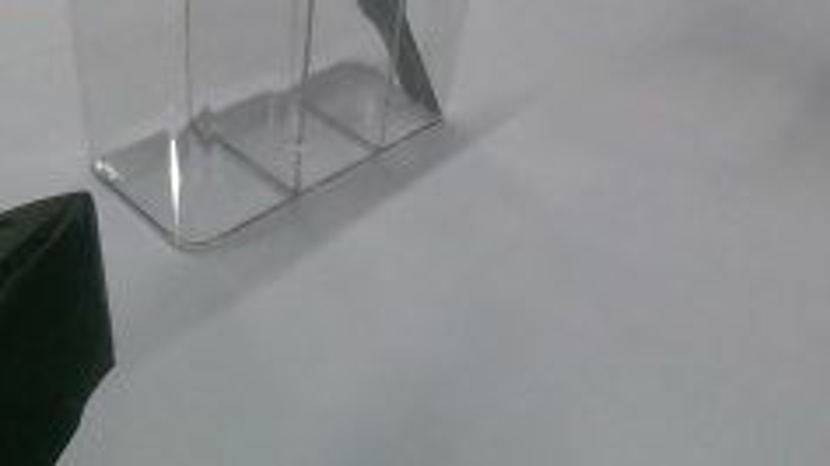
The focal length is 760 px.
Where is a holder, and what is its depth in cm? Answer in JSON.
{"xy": [267, 5], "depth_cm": 20.0}
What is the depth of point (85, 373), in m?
0.079
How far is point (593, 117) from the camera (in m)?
0.328
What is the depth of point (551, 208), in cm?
27.2
